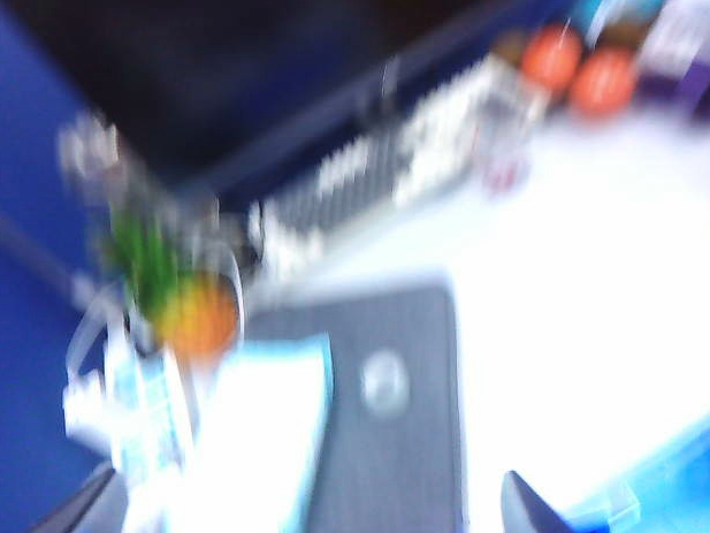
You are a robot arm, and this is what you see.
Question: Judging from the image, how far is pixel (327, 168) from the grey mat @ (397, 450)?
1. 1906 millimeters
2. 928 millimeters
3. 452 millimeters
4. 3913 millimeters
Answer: 3. 452 millimeters

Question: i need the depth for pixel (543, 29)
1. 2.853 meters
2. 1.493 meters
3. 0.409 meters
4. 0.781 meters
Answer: 4. 0.781 meters

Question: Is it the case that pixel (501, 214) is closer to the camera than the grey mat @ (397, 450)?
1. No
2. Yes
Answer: 1. No

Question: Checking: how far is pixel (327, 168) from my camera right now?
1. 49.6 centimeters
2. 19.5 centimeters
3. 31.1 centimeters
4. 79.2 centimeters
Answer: 4. 79.2 centimeters

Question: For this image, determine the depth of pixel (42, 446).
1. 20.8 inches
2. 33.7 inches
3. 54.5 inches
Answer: 1. 20.8 inches

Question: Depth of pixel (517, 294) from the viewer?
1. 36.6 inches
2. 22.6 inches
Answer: 2. 22.6 inches

